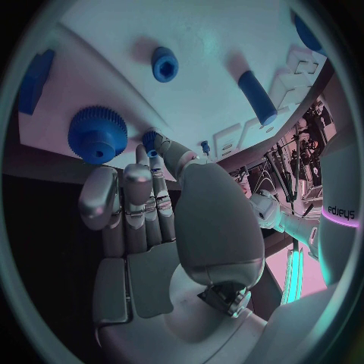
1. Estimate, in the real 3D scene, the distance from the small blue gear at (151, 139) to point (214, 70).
0.081 m
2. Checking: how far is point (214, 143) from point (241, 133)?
0.063 m
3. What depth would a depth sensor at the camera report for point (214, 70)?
0.060 m
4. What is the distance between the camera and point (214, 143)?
0.197 m
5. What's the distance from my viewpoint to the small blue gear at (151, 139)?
0.106 m
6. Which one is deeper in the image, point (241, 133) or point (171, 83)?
Point (241, 133)
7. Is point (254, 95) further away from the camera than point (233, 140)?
No
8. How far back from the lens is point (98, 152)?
0.084 m
